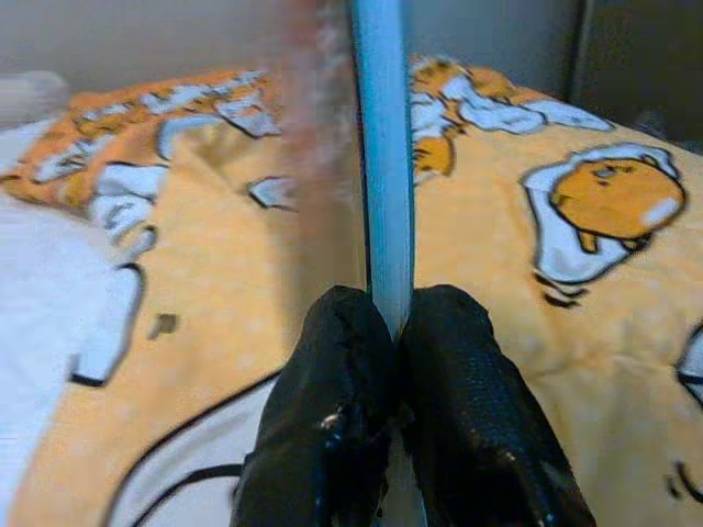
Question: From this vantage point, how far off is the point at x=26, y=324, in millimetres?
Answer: Depth: 418 millimetres.

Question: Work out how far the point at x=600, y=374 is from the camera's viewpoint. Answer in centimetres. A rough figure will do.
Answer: I'd say 29 centimetres.

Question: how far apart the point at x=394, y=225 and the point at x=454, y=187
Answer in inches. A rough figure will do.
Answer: My estimate is 16 inches.

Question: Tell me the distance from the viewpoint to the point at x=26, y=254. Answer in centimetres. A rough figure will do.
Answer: Roughly 54 centimetres.

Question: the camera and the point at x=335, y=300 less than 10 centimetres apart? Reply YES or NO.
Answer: YES

